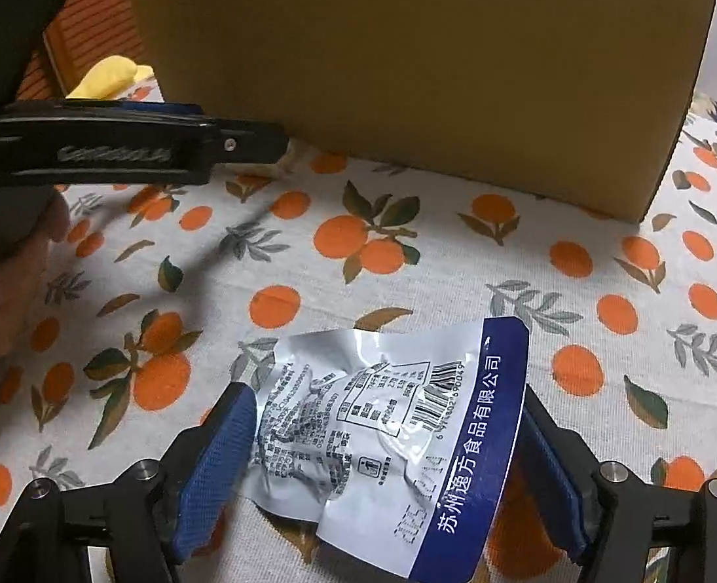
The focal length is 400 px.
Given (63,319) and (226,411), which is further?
(63,319)

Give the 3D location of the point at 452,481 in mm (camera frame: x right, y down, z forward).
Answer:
(18, 38, 73)

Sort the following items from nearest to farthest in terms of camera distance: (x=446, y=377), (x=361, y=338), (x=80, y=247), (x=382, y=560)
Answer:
1. (x=382, y=560)
2. (x=446, y=377)
3. (x=361, y=338)
4. (x=80, y=247)

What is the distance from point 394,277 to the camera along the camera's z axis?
158 millimetres

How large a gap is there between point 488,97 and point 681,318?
0.125 metres

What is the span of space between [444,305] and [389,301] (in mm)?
21

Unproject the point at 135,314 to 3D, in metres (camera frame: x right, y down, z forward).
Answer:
(-0.100, 0.011, 0.161)

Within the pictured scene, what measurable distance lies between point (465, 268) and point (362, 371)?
72 millimetres

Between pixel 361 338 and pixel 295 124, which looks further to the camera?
pixel 295 124

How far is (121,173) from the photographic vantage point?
100 millimetres

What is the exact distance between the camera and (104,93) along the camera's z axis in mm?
536

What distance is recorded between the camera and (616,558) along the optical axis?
4.6 cm

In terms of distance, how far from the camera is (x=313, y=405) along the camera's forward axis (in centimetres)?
10.5

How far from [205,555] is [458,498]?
8.2 cm

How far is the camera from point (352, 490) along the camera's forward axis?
8.2cm

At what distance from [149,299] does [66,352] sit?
0.051 meters

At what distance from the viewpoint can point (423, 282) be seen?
0.155 m

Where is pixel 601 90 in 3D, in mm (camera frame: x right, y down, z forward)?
(95, -79, 123)

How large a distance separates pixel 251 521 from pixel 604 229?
0.613ft

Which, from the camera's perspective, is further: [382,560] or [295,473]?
[295,473]

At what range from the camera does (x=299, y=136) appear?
0.217 meters

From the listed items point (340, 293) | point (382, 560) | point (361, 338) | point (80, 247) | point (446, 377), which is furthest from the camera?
point (80, 247)

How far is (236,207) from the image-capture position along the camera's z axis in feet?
0.652
